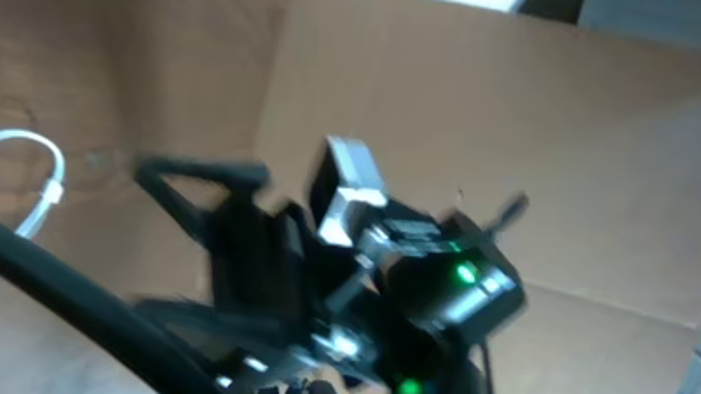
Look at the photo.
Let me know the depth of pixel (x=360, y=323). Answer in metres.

0.335 m

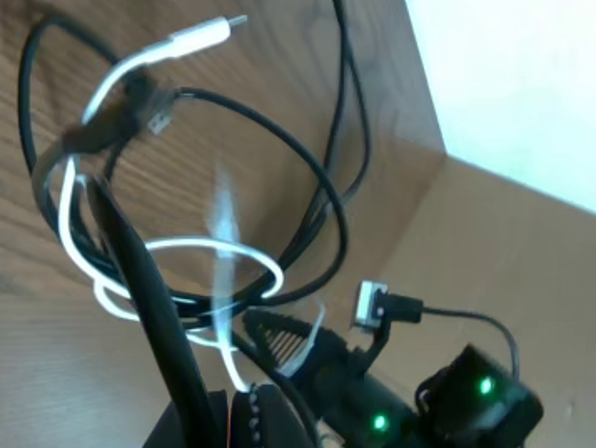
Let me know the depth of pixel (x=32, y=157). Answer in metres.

0.247 m

